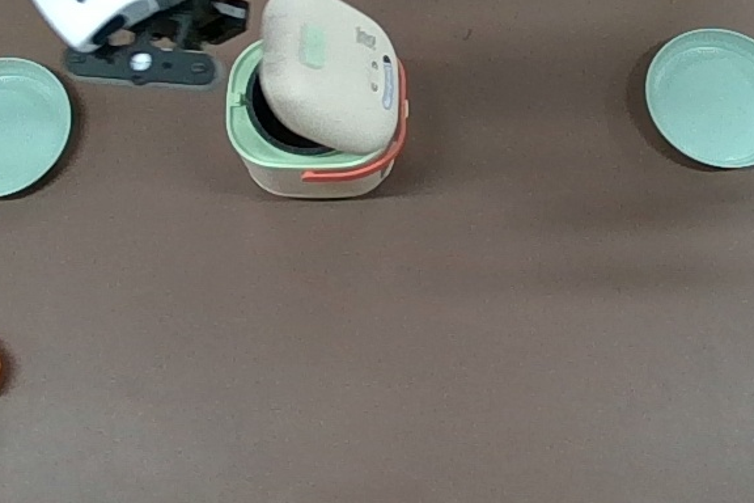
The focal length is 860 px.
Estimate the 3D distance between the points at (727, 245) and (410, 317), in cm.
40.8
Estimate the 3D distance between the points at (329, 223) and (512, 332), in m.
0.27
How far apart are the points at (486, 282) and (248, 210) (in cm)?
31.7
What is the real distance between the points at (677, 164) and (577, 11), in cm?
25.4
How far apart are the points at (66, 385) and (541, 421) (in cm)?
57.0
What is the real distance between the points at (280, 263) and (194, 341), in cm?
14.1
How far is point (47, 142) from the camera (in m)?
1.15
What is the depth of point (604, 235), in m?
1.09
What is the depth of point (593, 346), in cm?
104.0
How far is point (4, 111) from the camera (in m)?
1.17
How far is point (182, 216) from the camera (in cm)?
111.6
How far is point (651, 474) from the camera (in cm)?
99.1
